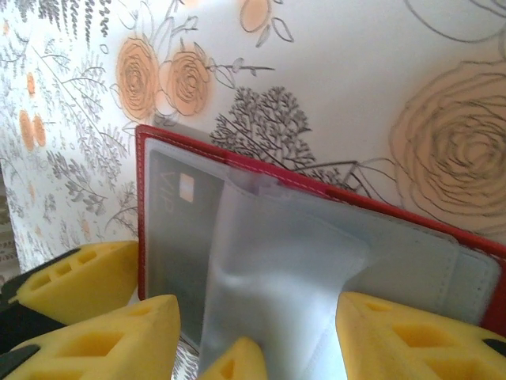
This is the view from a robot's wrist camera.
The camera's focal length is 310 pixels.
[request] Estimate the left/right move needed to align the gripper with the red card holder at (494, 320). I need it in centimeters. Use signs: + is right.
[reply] 5.5
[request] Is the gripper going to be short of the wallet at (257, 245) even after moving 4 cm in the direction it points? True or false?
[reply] False
